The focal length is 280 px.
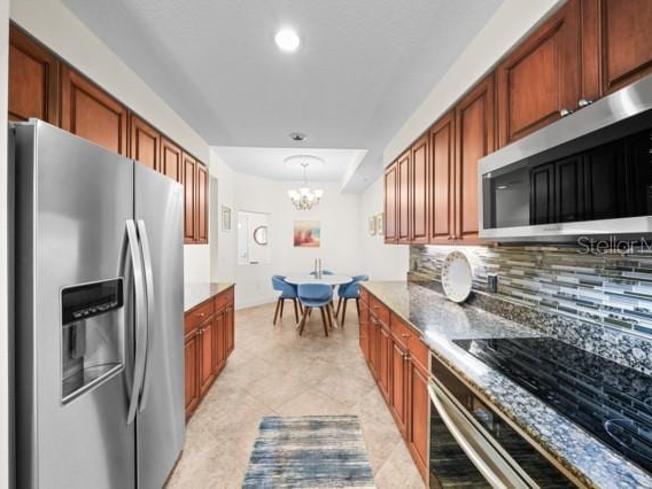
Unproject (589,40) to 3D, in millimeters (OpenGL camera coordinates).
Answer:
(890, 690, -973)

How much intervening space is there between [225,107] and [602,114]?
7.88ft

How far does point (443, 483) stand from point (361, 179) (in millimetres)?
4577

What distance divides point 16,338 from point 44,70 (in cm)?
124

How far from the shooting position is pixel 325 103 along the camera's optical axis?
236 cm

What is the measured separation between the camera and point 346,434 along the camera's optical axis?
6.51ft

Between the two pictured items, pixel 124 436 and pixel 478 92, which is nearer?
pixel 124 436

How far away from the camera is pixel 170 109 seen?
2373 millimetres

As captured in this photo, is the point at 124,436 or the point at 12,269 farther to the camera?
the point at 124,436

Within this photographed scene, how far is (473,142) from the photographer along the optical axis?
1647mm

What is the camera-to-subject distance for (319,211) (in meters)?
6.58

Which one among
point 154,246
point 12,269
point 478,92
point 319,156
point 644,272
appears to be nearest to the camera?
point 12,269

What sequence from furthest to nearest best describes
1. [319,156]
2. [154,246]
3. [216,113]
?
1. [319,156]
2. [216,113]
3. [154,246]

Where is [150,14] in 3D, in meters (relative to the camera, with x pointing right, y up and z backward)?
(-0.89, 1.17, -1.40)

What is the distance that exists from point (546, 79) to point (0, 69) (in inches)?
71.9

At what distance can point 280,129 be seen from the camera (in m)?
2.85

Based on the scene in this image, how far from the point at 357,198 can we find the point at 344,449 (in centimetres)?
552

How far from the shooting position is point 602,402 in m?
0.83

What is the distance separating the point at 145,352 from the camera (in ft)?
3.93

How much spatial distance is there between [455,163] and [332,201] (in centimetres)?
488

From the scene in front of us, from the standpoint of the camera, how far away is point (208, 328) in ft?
7.84

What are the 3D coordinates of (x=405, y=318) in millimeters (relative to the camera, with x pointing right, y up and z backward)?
(476, -445, -1692)

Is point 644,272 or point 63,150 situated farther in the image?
point 644,272
